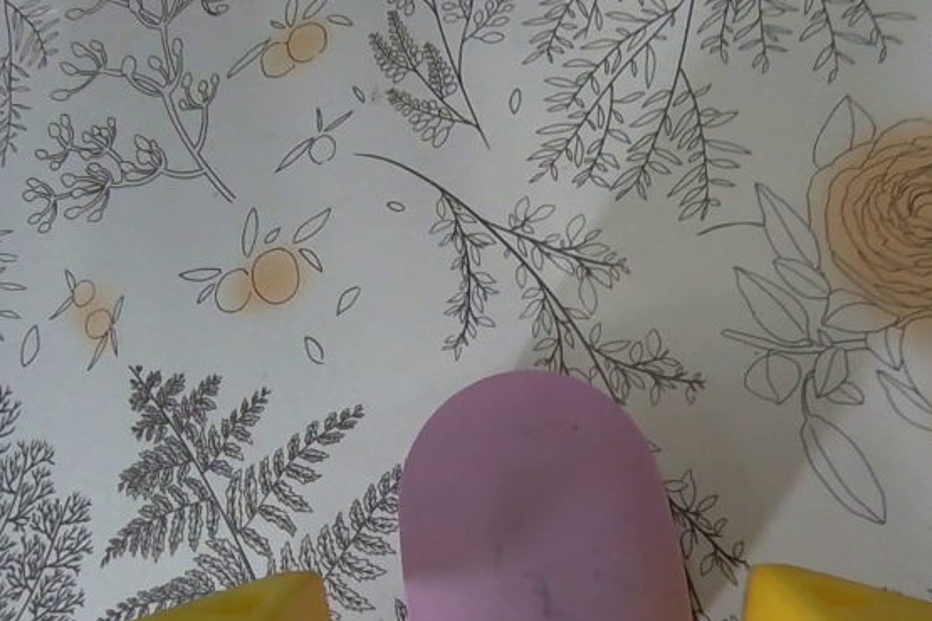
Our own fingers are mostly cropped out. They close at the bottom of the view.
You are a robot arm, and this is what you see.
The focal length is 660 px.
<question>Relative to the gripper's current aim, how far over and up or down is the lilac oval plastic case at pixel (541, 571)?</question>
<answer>Right 1 mm, up 7 mm</answer>
